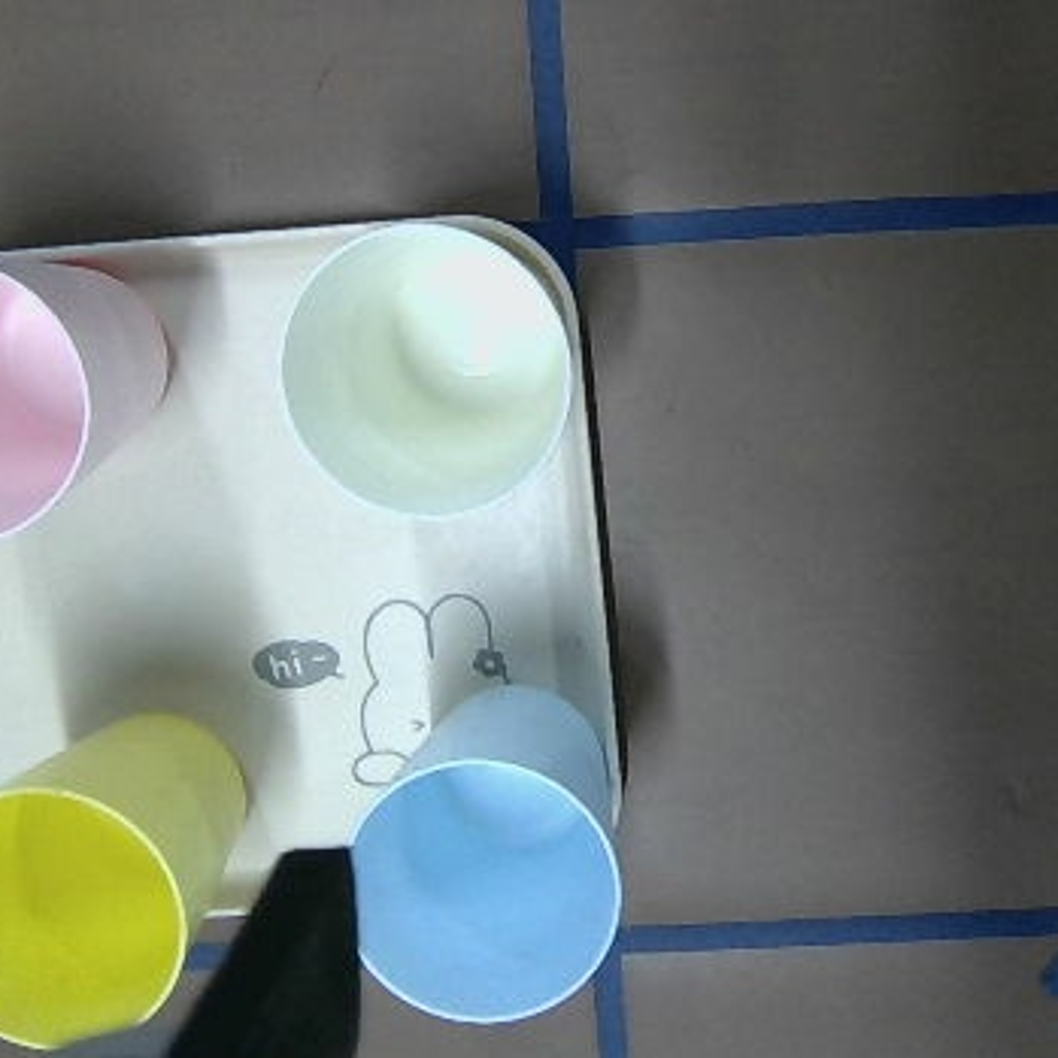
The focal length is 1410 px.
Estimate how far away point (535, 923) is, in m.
0.418
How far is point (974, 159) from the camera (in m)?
0.436
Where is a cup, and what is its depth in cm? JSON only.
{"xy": [483, 856], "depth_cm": 45.1}
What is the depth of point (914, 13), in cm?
42.9
